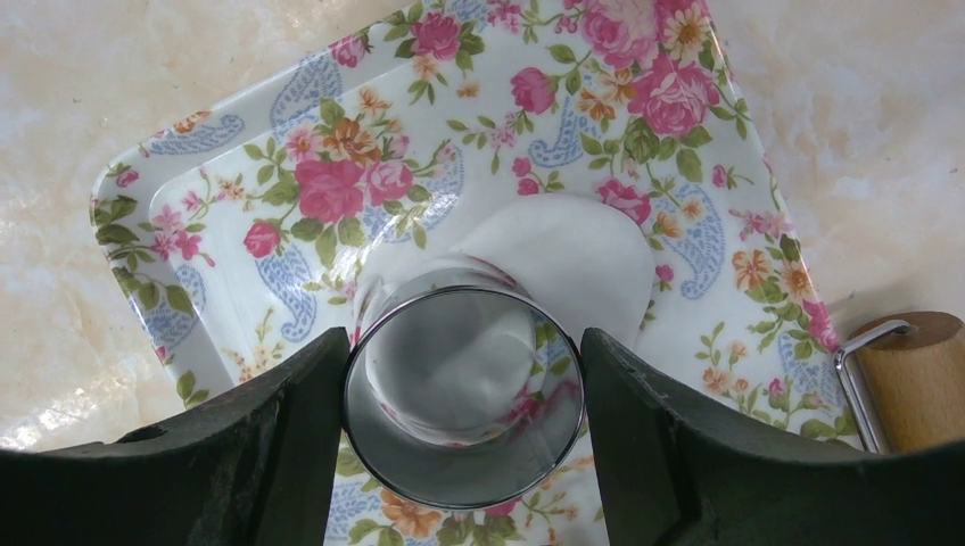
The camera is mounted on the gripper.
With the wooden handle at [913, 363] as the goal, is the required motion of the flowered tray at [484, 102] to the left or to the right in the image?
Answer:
right
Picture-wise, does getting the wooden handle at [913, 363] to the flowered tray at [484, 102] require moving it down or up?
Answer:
up
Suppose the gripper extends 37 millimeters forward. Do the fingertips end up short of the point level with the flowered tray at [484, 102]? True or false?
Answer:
true
